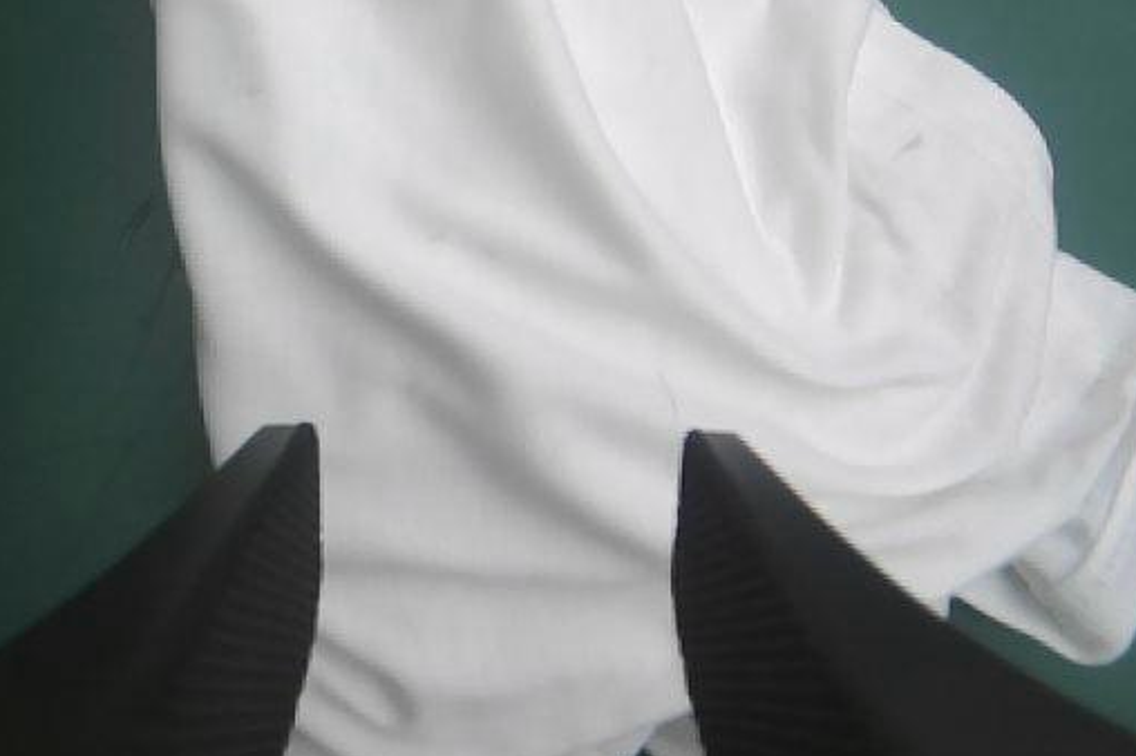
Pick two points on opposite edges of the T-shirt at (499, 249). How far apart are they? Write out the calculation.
True size ≈ 23.7 cm
Edge pixels: (195, 299), (1049, 161)
Apparent size = √((1049 − 195)² + (299 − 161)²) = 865 px
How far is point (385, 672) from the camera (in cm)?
27.8
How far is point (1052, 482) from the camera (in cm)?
29.2
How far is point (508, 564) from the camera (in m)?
0.27
